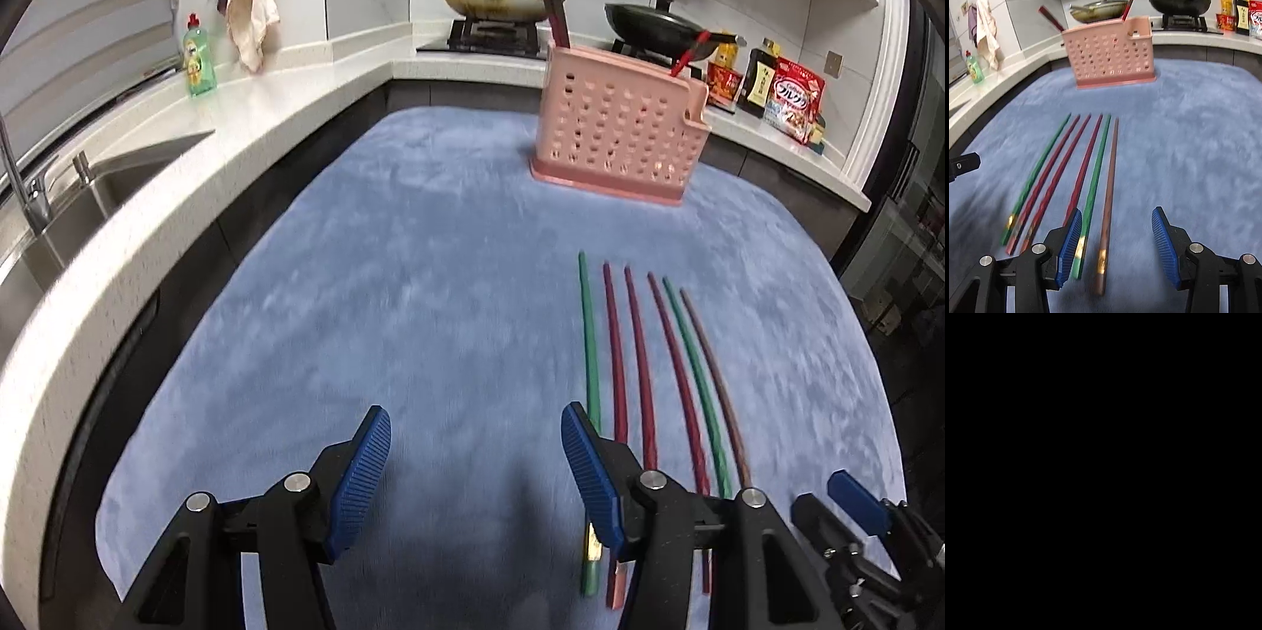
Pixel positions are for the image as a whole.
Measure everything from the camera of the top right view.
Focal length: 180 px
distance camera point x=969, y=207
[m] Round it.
around 0.22 m

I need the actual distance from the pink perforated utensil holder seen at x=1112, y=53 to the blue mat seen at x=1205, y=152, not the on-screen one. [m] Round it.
around 0.27 m

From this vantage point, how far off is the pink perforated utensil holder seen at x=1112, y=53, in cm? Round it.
around 34 cm

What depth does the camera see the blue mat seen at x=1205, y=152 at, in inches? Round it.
around 8 in

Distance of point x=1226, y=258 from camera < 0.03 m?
no

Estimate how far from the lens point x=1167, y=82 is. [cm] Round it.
around 36 cm

